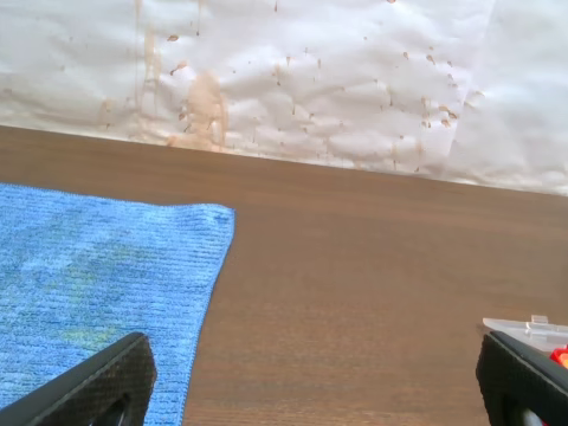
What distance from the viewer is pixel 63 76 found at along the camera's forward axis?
567 mm

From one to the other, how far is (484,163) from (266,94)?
37.1 centimetres

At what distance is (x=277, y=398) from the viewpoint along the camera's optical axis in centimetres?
26.6

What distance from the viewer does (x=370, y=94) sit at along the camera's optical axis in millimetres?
567

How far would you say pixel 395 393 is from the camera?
27.8 cm

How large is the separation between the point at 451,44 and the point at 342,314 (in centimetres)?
42.5

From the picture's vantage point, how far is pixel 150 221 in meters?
0.423

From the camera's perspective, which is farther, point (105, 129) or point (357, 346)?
point (105, 129)

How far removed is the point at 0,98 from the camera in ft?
1.917

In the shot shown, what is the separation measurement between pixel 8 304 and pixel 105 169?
0.246m

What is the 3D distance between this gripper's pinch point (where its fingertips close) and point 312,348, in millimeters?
222

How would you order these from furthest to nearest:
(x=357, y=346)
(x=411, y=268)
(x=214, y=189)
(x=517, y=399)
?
(x=214, y=189) → (x=411, y=268) → (x=357, y=346) → (x=517, y=399)

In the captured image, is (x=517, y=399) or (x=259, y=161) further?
(x=259, y=161)

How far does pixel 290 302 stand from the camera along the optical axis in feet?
1.140

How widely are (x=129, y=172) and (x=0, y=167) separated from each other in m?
0.149

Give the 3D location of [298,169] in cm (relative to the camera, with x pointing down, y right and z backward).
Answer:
(-6.6, 2.4, -59.1)

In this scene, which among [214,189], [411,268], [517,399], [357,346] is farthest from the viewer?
[214,189]

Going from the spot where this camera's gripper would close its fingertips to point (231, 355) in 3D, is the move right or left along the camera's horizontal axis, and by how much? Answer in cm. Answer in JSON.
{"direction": "left", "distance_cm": 4.6}

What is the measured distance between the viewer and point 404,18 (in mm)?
519

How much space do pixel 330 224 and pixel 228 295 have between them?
172 mm

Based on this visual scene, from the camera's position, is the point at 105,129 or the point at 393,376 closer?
the point at 393,376

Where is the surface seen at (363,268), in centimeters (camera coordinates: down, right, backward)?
(5.8, 8.5, -40.0)

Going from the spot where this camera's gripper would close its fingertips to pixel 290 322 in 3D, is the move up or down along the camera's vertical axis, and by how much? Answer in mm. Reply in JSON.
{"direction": "down", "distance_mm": 57}

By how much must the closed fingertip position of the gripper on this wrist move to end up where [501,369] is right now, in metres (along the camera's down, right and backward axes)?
(-0.003, 0.040, 0.018)

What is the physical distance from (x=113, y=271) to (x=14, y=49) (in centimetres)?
40.8

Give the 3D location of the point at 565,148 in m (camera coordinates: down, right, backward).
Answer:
(-0.106, 0.461, -0.598)

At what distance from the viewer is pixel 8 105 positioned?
1.930ft
